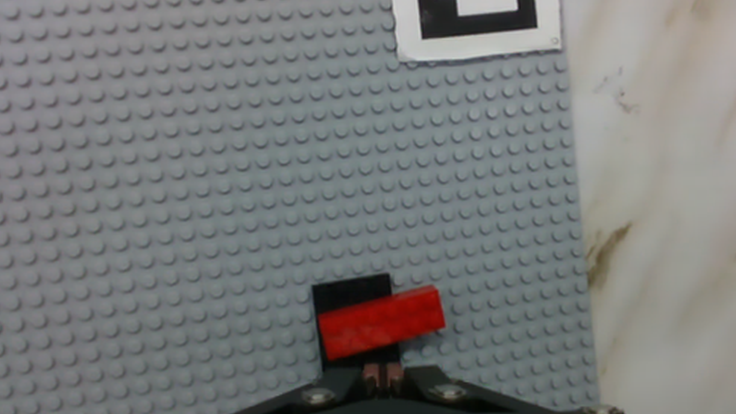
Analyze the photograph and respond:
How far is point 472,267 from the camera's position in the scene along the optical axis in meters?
0.29

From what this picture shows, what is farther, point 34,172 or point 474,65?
point 474,65

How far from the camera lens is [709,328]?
1.030 feet

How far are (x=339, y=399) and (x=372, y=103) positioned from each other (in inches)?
6.13

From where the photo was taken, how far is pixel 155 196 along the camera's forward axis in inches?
10.35

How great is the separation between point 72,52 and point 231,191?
7.6 centimetres

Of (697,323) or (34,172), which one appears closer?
(34,172)

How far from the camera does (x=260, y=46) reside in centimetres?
26.6

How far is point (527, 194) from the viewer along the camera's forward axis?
29.1 cm

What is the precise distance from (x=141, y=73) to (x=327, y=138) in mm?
73

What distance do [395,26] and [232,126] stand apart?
7.6cm

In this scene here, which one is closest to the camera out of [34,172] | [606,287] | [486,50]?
[34,172]

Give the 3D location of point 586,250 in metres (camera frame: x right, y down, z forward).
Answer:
(0.096, 0.019, 0.299)

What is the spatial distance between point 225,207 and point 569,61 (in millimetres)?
156

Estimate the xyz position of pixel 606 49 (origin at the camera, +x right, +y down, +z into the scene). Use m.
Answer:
(0.103, -0.068, 0.292)

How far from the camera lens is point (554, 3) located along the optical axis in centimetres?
28.2

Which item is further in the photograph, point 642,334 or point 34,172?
point 642,334

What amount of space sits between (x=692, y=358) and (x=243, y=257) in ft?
0.69

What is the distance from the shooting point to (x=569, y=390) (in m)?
0.30

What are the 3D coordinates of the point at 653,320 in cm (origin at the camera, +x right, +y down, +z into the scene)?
(12.9, 5.2, 30.8)

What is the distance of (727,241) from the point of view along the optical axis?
1.022 ft

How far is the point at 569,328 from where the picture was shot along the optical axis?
0.980 feet

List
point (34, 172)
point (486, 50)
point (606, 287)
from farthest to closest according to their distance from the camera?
1. point (606, 287)
2. point (486, 50)
3. point (34, 172)
